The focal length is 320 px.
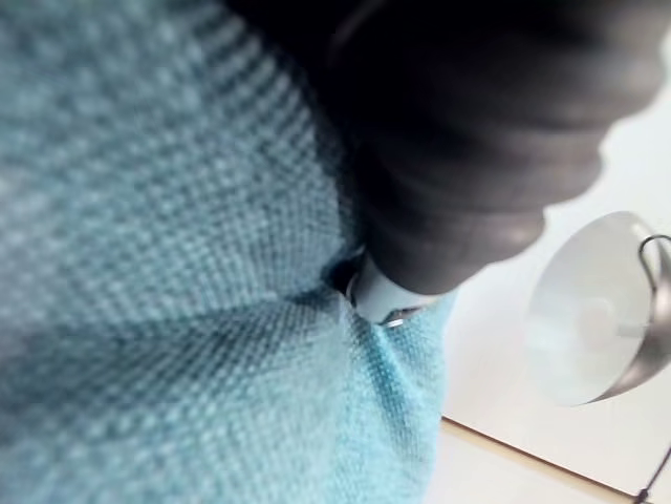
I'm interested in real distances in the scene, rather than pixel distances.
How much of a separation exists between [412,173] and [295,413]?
6.2 centimetres

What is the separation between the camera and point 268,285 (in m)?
0.07

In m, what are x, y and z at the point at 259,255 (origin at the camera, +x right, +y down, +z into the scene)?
(-0.019, -0.001, 0.069)

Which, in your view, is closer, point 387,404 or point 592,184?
point 592,184

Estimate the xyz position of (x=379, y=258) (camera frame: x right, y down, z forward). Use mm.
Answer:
(9, -1, 82)

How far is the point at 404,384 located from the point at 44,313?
0.336ft

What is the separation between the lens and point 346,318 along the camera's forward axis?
10.3 centimetres

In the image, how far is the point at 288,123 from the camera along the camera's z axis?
0.204 ft

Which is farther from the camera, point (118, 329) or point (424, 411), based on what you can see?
point (424, 411)

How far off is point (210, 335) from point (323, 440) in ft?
0.16

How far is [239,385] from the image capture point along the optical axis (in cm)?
6.5

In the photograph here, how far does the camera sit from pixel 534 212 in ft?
0.21

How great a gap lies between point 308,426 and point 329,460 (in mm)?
21

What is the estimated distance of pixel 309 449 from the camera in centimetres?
8.4

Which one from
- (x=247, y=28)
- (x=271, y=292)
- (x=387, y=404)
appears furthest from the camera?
(x=387, y=404)

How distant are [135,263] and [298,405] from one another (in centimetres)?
4.9

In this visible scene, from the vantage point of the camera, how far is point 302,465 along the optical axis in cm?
8.2

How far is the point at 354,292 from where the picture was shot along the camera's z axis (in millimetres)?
96

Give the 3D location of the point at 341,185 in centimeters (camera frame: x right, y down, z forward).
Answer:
(-0.1, -1.8, 7.5)

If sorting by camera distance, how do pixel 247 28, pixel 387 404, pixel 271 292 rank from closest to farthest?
pixel 247 28 < pixel 271 292 < pixel 387 404

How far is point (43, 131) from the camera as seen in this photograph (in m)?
0.04

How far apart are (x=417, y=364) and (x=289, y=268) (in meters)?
0.07
